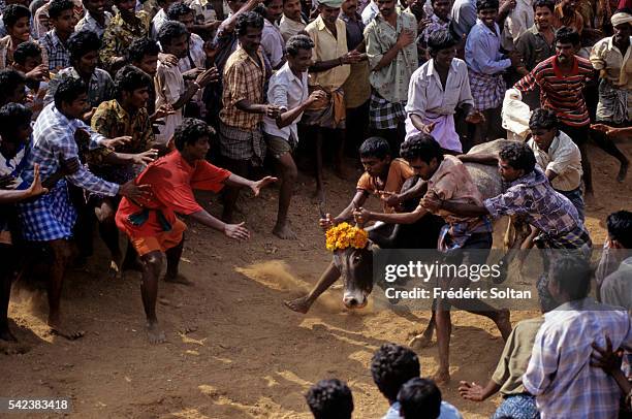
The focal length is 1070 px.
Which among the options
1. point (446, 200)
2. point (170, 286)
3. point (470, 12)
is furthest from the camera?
point (470, 12)

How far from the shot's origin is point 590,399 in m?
6.30

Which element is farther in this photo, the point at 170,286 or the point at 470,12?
the point at 470,12

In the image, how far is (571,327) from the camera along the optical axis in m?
6.17

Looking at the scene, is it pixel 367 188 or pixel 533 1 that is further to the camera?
pixel 533 1

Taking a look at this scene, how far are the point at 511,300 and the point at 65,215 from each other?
4056 mm

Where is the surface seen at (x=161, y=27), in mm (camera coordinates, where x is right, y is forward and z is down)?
(-1508, 10469, -1781)

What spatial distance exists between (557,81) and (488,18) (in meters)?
1.13

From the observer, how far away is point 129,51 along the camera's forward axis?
9.66 meters

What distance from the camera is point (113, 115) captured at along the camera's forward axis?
9.20 meters

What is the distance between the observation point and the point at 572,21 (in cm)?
1314

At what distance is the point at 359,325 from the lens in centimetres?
948

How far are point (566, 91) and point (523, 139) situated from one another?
1.38m

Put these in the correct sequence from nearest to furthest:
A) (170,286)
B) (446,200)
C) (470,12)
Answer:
(446,200)
(170,286)
(470,12)

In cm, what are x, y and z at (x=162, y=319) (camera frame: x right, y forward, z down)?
(-134, 937, 96)

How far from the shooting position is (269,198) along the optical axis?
1199cm

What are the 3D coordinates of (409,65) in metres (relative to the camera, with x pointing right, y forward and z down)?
(1.03, 11.87, -1.60)

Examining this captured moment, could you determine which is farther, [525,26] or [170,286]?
[525,26]

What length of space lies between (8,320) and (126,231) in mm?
1261

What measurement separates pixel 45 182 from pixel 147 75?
1333 millimetres

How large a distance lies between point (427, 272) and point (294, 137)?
283 cm

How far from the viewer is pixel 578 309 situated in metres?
6.24

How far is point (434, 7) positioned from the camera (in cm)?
1248
